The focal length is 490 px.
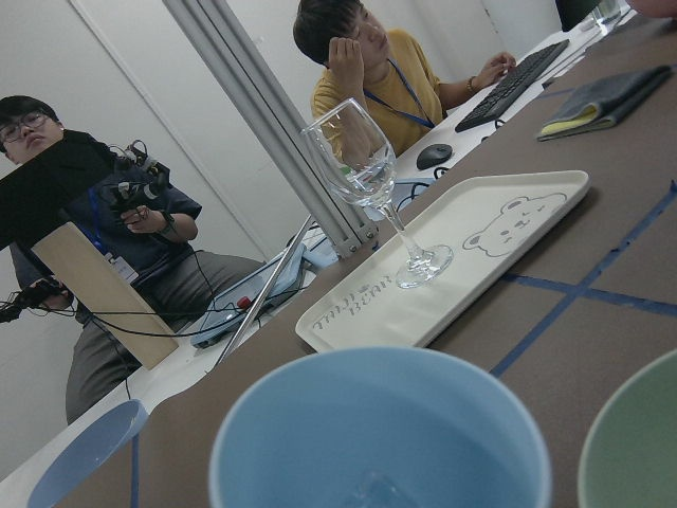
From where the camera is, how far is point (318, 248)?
3.683 ft

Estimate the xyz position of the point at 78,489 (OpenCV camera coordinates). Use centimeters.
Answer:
(-32.6, 29.1, 61.3)

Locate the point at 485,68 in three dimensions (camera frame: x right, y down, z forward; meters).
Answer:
(0.473, -0.611, 1.594)

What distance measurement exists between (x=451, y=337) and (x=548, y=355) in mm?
93

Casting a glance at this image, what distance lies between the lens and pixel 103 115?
2266 mm

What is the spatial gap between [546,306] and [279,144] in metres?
0.41

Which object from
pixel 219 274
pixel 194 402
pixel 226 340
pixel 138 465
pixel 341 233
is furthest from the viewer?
pixel 219 274

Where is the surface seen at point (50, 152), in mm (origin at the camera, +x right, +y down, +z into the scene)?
(-637, -229, 1082)

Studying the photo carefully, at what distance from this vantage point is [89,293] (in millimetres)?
1150

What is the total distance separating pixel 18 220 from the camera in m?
1.08

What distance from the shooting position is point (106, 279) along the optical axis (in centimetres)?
116.3

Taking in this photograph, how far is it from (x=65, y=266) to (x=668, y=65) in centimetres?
119.1

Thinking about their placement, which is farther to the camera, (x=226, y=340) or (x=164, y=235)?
(x=164, y=235)

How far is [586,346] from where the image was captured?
317 mm

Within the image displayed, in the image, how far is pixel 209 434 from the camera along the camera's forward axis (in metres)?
0.53

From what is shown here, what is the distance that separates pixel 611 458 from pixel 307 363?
130 mm

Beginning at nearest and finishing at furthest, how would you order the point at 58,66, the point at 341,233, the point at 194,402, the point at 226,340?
the point at 194,402 → the point at 341,233 → the point at 226,340 → the point at 58,66

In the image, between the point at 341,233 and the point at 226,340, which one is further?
the point at 226,340

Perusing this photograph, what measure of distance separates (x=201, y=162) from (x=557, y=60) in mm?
1708

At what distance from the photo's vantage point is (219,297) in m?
1.26

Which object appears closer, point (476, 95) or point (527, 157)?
point (527, 157)

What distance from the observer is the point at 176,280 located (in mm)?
1533

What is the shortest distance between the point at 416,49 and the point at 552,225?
54.61 inches
